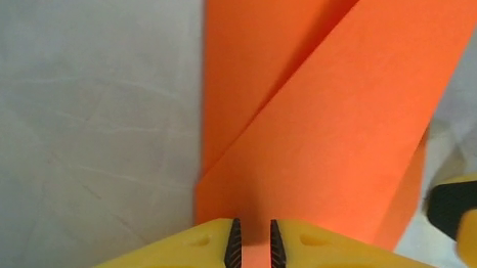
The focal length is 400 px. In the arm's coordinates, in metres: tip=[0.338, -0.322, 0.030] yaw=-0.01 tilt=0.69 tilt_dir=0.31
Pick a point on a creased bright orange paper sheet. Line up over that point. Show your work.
Creased bright orange paper sheet: at (336, 42)
Where the gripper would land: (250, 235)
Gap right in the picture ≈ 0.023 m
Gap up in the picture ≈ 0.044 m
Picture right, in the arm's axes = (cos(yaw), sin(yaw)) = (cos(-0.01), sin(-0.01)) = (1.000, -0.010)
Picture up, in the arm's axes = (-sin(yaw), cos(yaw)) = (0.010, 1.000)
Move = gap right × picture right + gap up × picture up = 0.023 × (1.000, -0.010) + 0.044 × (0.010, 1.000) = (0.023, 0.044) m
New position = tip + move = (0.338, -0.322) + (0.023, 0.044) = (0.361, -0.278) m
Length of the move = √(0.023² + 0.044²) = 0.050 m
Lined up before moving (within 0.02 m)? 0.050 ≥ 0.02, so no
